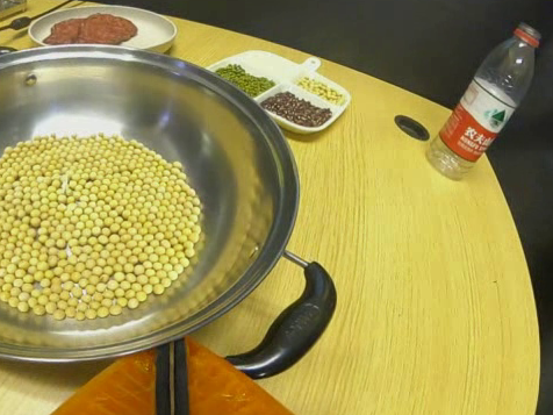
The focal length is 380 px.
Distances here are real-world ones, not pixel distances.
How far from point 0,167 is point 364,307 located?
0.287 metres

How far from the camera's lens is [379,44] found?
583 millimetres

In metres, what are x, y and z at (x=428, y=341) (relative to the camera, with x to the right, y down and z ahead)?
(0.123, 0.113, 0.255)

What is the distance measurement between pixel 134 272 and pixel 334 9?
1.894ft

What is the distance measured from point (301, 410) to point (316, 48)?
61.5 centimetres

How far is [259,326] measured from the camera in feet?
0.742

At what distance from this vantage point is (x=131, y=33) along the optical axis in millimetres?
461

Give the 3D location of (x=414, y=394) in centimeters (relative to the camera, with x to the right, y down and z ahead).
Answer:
(10.6, 14.5, 21.9)

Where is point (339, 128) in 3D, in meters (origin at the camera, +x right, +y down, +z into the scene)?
(0.080, -0.105, 0.439)

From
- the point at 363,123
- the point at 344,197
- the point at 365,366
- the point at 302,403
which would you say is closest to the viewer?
the point at 302,403

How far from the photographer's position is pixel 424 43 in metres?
0.561

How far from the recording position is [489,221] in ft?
1.295

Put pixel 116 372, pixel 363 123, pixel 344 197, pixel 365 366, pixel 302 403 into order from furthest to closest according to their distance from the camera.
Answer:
pixel 363 123 → pixel 344 197 → pixel 365 366 → pixel 302 403 → pixel 116 372

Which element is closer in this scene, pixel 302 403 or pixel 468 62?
pixel 302 403

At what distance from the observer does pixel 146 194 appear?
0.787ft

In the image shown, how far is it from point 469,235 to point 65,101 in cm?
41.1

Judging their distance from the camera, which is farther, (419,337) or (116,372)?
(419,337)

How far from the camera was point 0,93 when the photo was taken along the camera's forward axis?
0.208 m

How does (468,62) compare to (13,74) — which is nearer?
(13,74)

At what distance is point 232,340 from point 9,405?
0.449 ft

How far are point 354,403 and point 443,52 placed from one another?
615mm

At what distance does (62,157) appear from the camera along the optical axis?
0.234m

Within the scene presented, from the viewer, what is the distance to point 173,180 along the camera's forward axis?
254 mm
